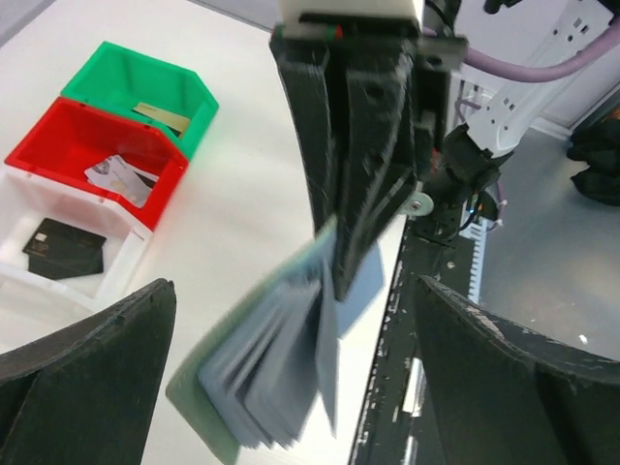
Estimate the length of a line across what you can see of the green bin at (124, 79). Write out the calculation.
Physical size ≈ 18.6 cm
Edge pixels: (86, 63), (208, 124)
Size in the image = sqrt((208 - 86)^2 + (124 - 63)^2) = 136 px
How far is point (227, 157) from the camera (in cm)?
64.5
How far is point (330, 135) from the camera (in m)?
0.185
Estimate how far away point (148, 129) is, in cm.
54.8
